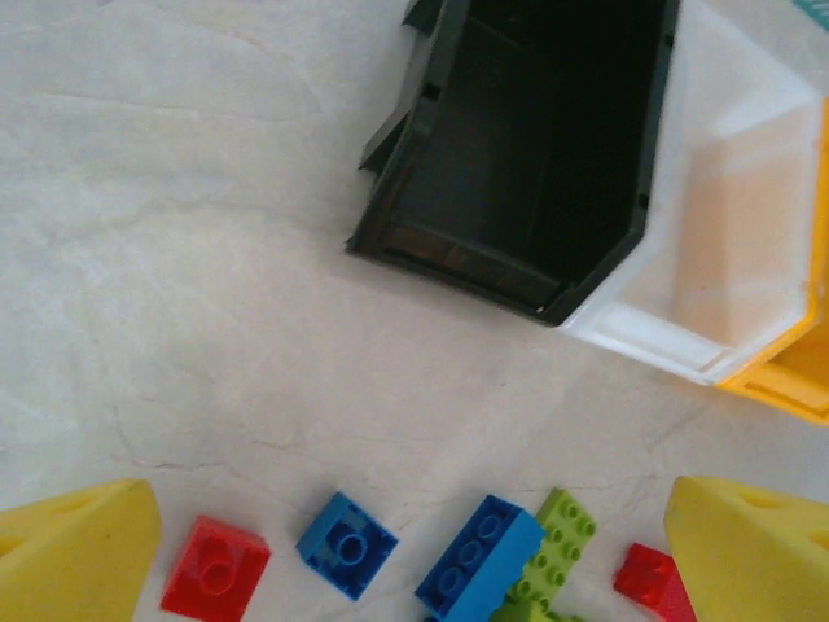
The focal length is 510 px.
how wide the blue lego seen at x=343, y=544 is? A rough figure will do.
Answer: 0.04 meters
How far does the green brick seen at x=567, y=525 sit from the blue lego seen at x=343, y=544? A rough figure will do.
Answer: 0.13 meters
Farther one, the blue lego seen at x=343, y=544 or the green brick seen at x=567, y=525?
Answer: The green brick
